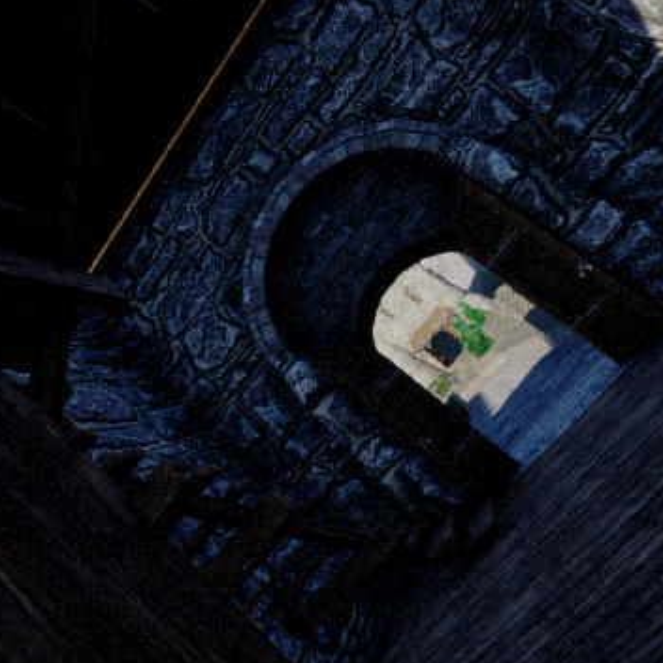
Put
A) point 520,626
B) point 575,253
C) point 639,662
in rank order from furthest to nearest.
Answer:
1. point 575,253
2. point 520,626
3. point 639,662

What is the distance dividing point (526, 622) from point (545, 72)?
19.4 ft

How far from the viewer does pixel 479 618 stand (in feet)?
14.1

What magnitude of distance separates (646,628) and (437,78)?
21.1ft

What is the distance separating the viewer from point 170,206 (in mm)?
8180

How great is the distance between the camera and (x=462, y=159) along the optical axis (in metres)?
7.30

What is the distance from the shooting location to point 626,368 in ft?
23.3

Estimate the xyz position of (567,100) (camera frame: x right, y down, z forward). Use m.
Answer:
(2.40, -2.37, 7.30)

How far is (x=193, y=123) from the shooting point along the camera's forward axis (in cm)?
802

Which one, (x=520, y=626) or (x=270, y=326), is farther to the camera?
(x=270, y=326)

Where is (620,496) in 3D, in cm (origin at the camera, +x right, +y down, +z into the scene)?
(177, 106, 405)

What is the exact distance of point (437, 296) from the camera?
226 feet

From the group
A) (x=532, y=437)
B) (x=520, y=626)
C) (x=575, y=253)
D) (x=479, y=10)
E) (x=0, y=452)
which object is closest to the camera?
(x=0, y=452)

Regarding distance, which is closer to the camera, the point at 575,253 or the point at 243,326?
the point at 575,253

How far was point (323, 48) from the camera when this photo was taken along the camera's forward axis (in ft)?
25.9

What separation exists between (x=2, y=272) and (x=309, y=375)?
5438mm

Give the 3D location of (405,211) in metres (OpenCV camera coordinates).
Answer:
(0.84, -1.42, 7.95)

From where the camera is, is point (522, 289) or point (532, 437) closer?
point (522, 289)

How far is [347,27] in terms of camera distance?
25.7 feet

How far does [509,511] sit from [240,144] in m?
5.44

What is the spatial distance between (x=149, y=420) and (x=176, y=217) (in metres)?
2.87

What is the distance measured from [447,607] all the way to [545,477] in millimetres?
1659

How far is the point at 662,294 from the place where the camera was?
22.2 ft
